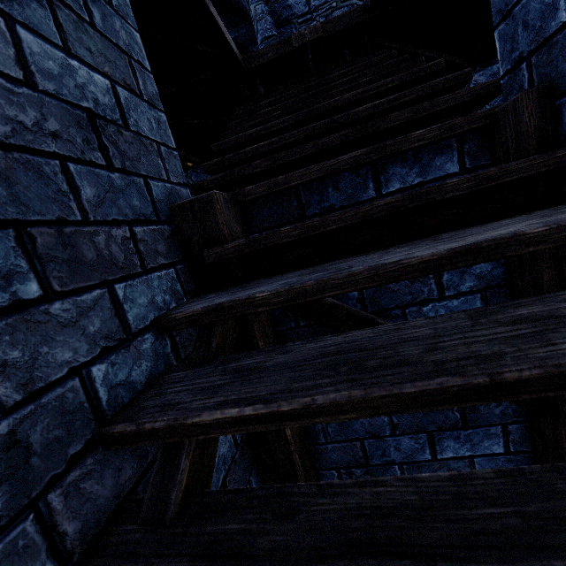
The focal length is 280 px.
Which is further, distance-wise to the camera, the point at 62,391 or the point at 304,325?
the point at 304,325

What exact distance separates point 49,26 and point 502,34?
5.32 ft

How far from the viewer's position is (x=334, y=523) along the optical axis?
1.81 feet

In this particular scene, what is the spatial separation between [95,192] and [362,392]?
0.97 meters

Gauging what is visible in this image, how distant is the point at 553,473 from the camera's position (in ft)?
1.74

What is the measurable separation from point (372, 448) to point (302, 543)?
1.33 meters

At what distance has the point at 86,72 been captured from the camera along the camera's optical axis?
0.99m

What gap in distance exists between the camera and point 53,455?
62 cm

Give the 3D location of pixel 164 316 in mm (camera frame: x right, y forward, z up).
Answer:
(-426, 1014, -119)

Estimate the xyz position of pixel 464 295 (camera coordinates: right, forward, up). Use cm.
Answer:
(89, 139, -6)

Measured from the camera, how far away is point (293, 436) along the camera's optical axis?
146 centimetres

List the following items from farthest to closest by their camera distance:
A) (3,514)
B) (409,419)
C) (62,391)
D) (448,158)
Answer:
1. (409,419)
2. (448,158)
3. (62,391)
4. (3,514)

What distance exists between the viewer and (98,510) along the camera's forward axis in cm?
68

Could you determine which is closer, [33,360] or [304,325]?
[33,360]

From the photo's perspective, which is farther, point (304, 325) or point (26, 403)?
point (304, 325)

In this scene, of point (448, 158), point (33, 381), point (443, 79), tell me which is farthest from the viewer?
point (443, 79)

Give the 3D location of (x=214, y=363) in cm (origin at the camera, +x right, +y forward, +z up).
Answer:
(-23, 94, -27)

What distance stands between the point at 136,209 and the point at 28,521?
2.99ft

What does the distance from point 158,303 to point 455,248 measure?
3.32 feet

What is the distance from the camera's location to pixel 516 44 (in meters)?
1.06

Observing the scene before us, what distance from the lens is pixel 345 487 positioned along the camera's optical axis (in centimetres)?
62

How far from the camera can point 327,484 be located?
25.0 inches

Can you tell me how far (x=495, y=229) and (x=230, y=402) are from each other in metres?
0.94
